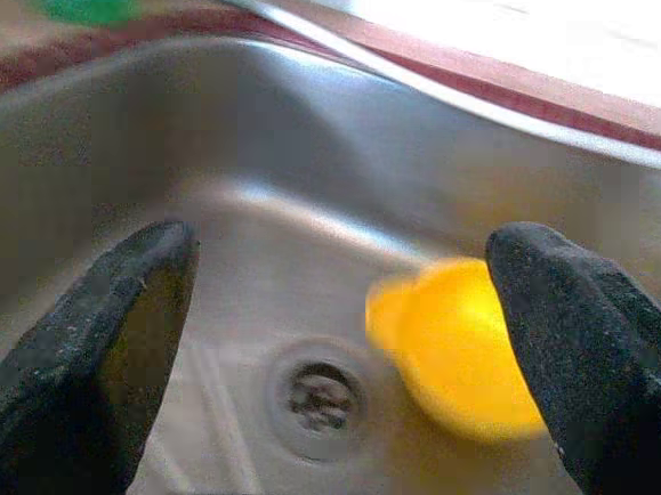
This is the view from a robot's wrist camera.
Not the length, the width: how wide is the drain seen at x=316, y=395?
0.064 m

